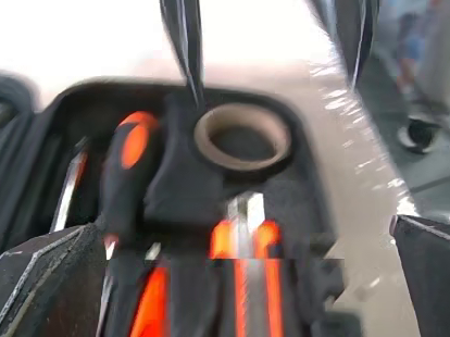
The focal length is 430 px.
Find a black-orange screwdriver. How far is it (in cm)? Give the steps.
Position in the image: (132, 163)
Endpoints: (104, 173), (147, 186)
Span in pixels = sqrt((147 - 104)^2 + (186 - 173)^2) = 45 px
Real span: about 2.1 cm
Depth = focal length * real span / span in pixels = 430 * 2.1 / 45 = 20.1 cm
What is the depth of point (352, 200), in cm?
23.1
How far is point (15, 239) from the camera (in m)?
0.176
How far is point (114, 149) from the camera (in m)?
0.211
